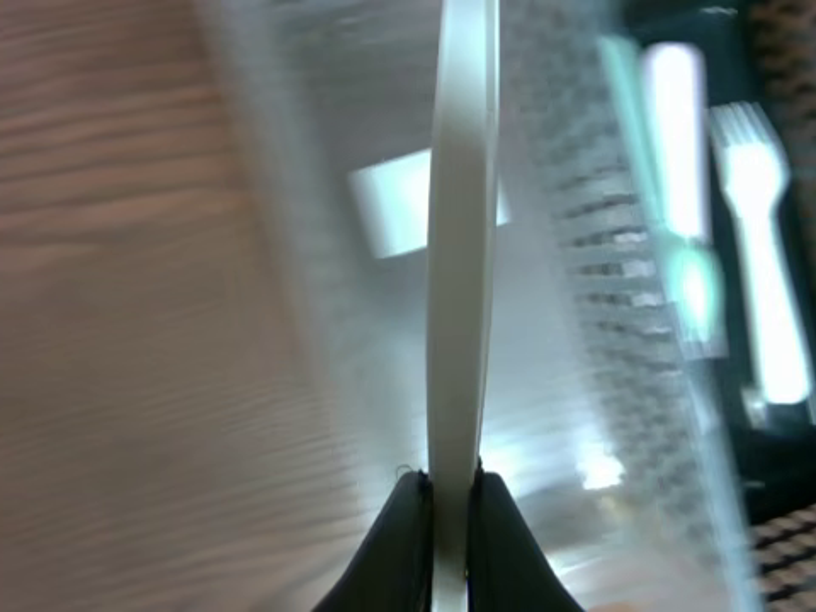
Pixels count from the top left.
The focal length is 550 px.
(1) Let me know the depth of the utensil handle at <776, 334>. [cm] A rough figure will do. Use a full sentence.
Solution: From where the picture was taken, the utensil handle at <776, 334> is about 29 centimeters away.
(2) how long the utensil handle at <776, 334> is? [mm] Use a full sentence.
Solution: Based on the photo, the length of the utensil handle at <776, 334> is estimated at 102 millimeters.
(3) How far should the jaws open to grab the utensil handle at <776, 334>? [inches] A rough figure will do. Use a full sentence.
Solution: The utensil handle at <776, 334> measures 1 inch across.
